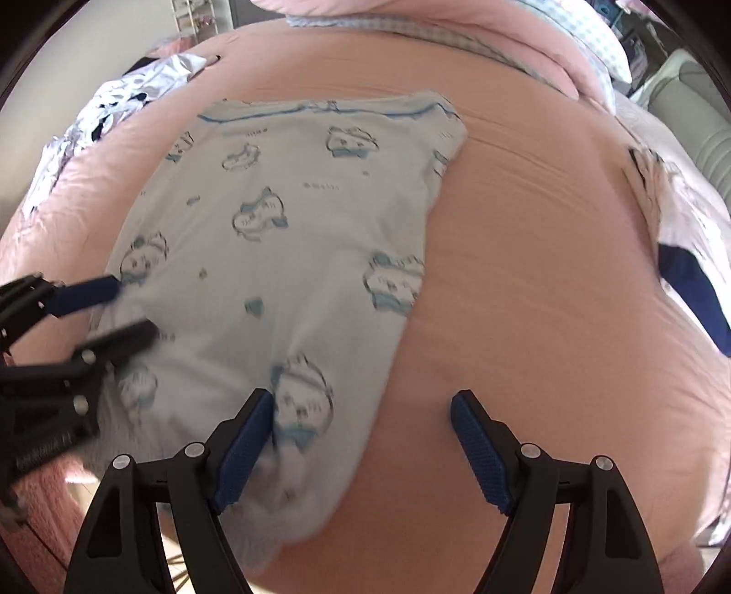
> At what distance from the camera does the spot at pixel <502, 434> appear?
7.8 centimeters.
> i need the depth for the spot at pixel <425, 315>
12.2 centimeters.
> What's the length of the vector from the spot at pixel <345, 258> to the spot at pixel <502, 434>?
9.6 centimeters.
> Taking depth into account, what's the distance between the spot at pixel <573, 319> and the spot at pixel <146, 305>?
22.8 centimeters.
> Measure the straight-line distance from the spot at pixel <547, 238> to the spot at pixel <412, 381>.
11.8 centimeters.
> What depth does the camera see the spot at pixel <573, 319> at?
12.1 centimeters.
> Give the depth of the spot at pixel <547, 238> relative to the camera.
13.7 centimeters.
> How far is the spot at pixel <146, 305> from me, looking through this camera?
11.8 centimeters.
